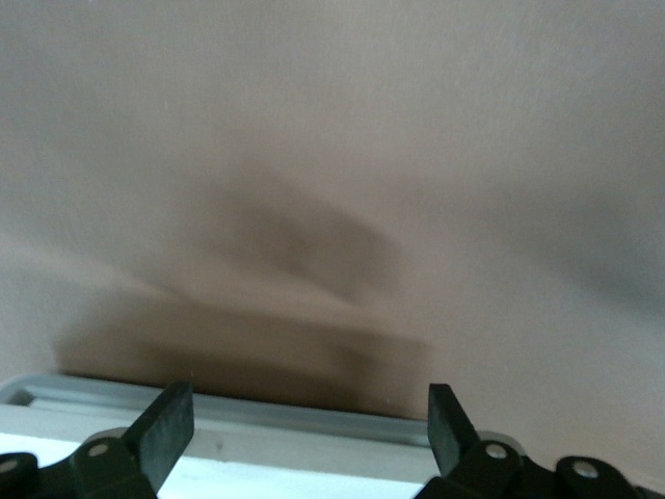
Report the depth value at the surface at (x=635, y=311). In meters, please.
0.214
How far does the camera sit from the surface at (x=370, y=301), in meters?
0.222
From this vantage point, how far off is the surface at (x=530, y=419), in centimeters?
25.8
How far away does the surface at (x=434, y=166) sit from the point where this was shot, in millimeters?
185
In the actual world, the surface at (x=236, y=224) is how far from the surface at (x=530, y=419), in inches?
8.7
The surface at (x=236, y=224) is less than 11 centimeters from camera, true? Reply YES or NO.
NO.
